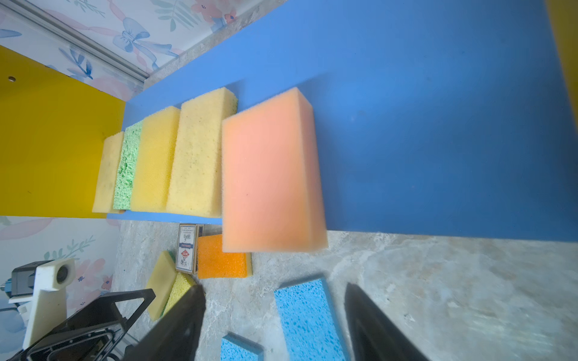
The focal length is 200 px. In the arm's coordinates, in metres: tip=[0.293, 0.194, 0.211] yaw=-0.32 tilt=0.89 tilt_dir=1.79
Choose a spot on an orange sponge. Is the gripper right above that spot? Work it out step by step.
Orange sponge: at (219, 265)
Spot straight below the gripper: (355, 259)
Error right in the image ≈ -0.220 m
Error up in the image ≈ -0.016 m
Image right, in the arm's axes = (cos(yaw), sin(yaw)) = (cos(-0.32), sin(-0.32)) = (0.949, -0.315)
Image up, in the arm's axes = (-sin(yaw), cos(yaw)) = (0.315, 0.949)
Move = error right · image right + error up · image up = -0.220 · (0.949, -0.315) + (-0.016) · (0.315, 0.949) = (-0.214, 0.054) m
New position = tip + move = (0.293, 0.194) + (-0.214, 0.054) = (0.079, 0.248) m
Length of the move = √((-0.214)² + 0.054²) = 0.221 m
Lined up (within 0.02 m)? 0.221 ≥ 0.02, so no
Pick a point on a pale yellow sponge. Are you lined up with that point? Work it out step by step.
Pale yellow sponge: at (151, 182)
Spot straight below the gripper: (355, 259)
Error right in the image ≈ -0.173 m
Error up in the image ≈ 0.082 m
Image right, in the arm's axes = (cos(yaw), sin(yaw)) = (cos(-0.32), sin(-0.32)) = (0.949, -0.315)
Image up, in the arm's axes = (-sin(yaw), cos(yaw)) = (0.315, 0.949)
Move = error right · image right + error up · image up = -0.173 · (0.949, -0.315) + 0.082 · (0.315, 0.949) = (-0.138, 0.132) m
New position = tip + move = (0.293, 0.194) + (-0.138, 0.132) = (0.155, 0.326) m
Length of the move = √((-0.138)² + 0.132²) = 0.191 m
Lined up (within 0.02 m)? 0.191 ≥ 0.02, so no
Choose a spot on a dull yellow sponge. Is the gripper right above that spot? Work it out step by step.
Dull yellow sponge: at (113, 142)
Spot straight below the gripper: (355, 259)
Error right in the image ≈ -0.311 m
Error up in the image ≈ 0.162 m
Image right, in the arm's axes = (cos(yaw), sin(yaw)) = (cos(-0.32), sin(-0.32)) = (0.949, -0.315)
Image up, in the arm's axes = (-sin(yaw), cos(yaw)) = (0.315, 0.949)
Move = error right · image right + error up · image up = -0.311 · (0.949, -0.315) + 0.162 · (0.315, 0.949) = (-0.244, 0.252) m
New position = tip + move = (0.293, 0.194) + (-0.244, 0.252) = (0.049, 0.446) m
Length of the move = √((-0.244)² + 0.252²) = 0.351 m
Lined up (within 0.02 m)? 0.351 ≥ 0.02, so no
